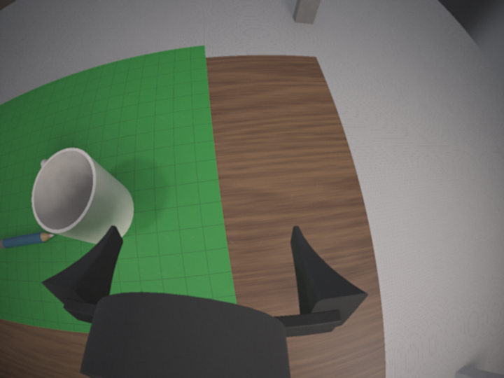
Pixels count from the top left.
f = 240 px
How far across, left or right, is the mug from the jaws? 187 millimetres left
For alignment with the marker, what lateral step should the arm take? 283 millimetres left
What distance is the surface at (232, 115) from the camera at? 323 millimetres
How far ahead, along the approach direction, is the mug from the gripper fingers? 104 millimetres
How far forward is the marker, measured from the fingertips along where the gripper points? 57 millimetres
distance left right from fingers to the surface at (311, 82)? 136 millimetres right
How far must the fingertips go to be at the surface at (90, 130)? 292 millimetres
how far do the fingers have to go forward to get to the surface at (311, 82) 294 millimetres
